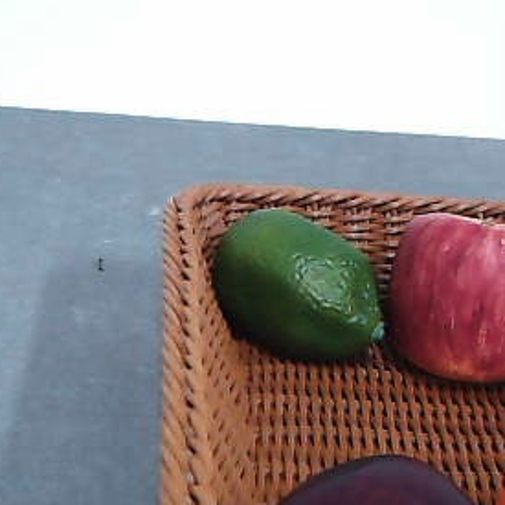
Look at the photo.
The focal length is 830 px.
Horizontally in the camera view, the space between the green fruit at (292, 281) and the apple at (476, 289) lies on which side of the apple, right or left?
left
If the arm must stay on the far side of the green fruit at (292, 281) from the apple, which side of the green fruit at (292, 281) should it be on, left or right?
left
